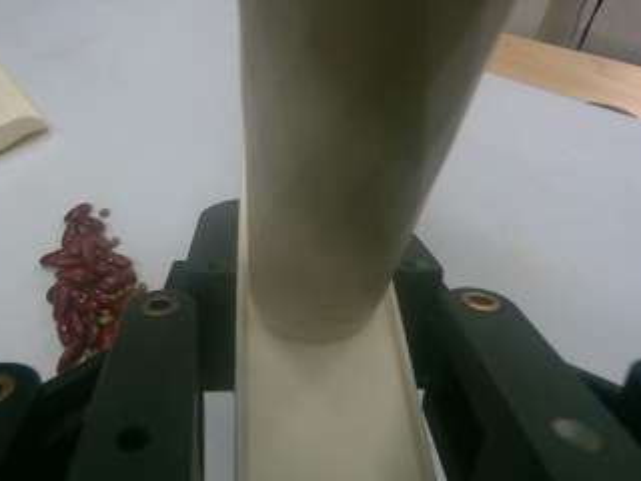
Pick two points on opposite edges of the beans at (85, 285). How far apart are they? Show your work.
True span: about 4.1 cm
Endpoints: (49, 291), (136, 279)
Span in the image = sqrt((136 - 49)^2 + (291 - 279)^2) = 88 px
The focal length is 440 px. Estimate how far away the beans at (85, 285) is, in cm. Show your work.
Distance from the camera = focal length * true span / span in the image = 440 * 4.1 / 88 = 20.5 cm
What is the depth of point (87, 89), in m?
0.310
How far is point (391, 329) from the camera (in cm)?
7.8
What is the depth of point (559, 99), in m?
0.265
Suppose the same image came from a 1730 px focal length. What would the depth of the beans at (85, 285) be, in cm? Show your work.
Distance from the camera = focal length * true span / span in the image = 1730 * 4.1 / 88 = 80.6 cm
